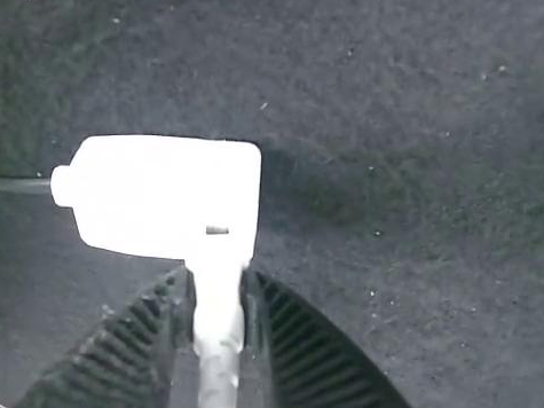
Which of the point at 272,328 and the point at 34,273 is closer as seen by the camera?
the point at 272,328

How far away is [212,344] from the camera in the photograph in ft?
0.393

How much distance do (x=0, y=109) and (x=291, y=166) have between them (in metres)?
0.079

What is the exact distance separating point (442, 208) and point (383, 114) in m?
0.034

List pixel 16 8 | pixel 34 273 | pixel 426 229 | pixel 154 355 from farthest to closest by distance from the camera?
pixel 34 273, pixel 426 229, pixel 16 8, pixel 154 355

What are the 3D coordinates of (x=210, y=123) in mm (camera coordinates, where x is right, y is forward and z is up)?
(-16, 134, 21)

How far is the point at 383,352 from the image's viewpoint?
18.6 centimetres

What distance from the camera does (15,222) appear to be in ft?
0.528

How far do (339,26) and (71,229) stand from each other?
10.1 cm

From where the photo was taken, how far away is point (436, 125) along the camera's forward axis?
5.10 inches

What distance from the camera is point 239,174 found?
0.125 metres

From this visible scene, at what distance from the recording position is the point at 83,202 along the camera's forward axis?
133mm

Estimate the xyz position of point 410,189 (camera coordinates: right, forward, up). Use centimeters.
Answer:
(3.7, 14.2, 0.4)

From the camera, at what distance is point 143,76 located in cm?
12.7

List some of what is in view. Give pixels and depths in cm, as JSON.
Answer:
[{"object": "socket", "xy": [167, 194], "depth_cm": 12.9}]

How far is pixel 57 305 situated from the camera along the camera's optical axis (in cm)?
18.5

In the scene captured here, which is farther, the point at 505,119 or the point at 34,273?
the point at 34,273

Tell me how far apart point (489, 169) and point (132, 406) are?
102 mm
